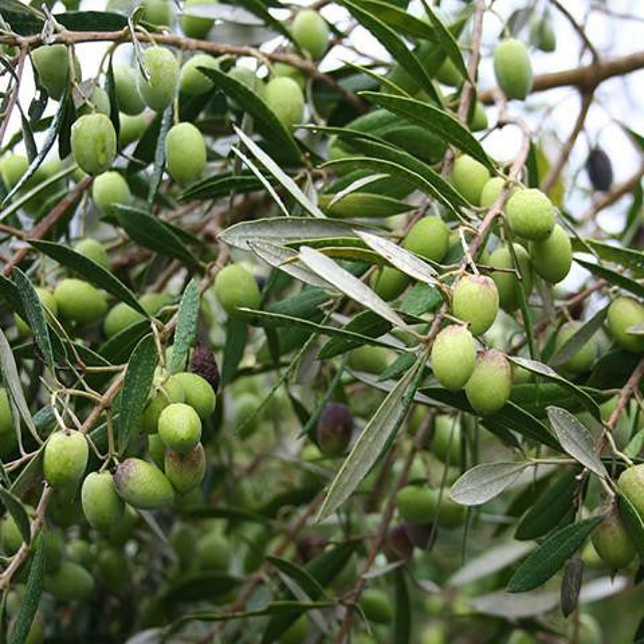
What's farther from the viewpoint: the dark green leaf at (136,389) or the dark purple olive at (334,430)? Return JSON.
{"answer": "dark purple olive"}
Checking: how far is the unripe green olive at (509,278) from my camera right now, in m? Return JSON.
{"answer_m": 0.569}
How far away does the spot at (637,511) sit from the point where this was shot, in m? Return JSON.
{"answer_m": 0.528}
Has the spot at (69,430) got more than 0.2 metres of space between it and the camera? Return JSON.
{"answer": true}
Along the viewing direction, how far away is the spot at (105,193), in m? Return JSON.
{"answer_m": 0.661}
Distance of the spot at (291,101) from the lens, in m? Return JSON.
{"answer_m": 0.633}
